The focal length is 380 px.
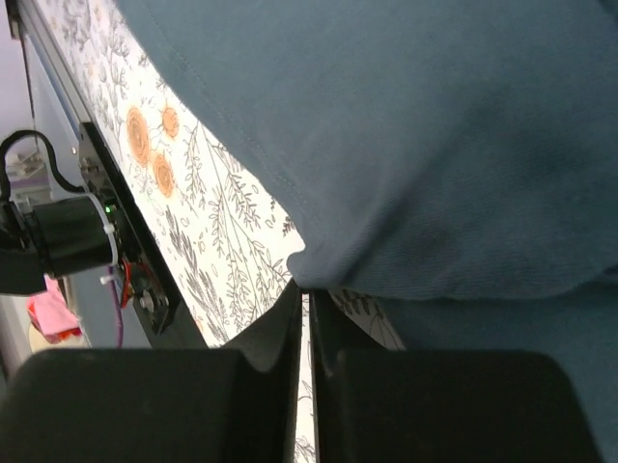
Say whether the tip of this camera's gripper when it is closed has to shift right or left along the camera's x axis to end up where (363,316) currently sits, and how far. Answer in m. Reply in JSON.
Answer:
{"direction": "right", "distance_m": 0.021}

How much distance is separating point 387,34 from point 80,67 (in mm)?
333

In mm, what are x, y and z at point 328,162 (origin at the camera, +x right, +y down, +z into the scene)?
(5, -19, 100)

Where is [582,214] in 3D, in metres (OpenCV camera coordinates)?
(0.046, -0.004, 0.063)

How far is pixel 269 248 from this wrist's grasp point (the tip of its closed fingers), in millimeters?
32

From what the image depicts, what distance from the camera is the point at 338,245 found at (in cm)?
10.7

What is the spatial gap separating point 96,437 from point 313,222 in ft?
0.326

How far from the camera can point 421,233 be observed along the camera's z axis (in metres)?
0.082

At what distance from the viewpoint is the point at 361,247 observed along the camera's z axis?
0.095m

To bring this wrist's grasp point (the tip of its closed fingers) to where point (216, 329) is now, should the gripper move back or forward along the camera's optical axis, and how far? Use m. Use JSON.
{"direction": "forward", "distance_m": 0.090}

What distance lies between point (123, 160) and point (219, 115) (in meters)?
0.193

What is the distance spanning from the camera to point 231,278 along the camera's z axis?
207 mm

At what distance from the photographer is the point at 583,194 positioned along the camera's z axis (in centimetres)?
6.3

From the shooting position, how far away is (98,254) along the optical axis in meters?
0.304

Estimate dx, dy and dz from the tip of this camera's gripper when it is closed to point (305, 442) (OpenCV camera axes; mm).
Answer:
(0, 83, 37)

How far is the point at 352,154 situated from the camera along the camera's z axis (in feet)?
0.302

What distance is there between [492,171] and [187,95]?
0.385ft

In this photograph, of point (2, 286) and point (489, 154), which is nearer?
point (489, 154)

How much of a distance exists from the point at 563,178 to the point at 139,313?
37.2 centimetres

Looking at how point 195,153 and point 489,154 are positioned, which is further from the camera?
point 195,153

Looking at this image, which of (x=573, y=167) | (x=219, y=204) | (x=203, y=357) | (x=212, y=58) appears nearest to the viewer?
(x=203, y=357)

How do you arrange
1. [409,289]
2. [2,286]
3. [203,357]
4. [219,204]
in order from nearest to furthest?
[203,357], [409,289], [219,204], [2,286]

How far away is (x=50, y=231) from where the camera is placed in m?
0.279

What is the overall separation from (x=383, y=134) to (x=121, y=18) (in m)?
0.229

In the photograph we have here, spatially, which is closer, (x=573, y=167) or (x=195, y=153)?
(x=573, y=167)

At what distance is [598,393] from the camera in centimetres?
6.9

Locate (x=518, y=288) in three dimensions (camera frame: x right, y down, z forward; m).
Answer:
(0.038, 0.010, 0.069)
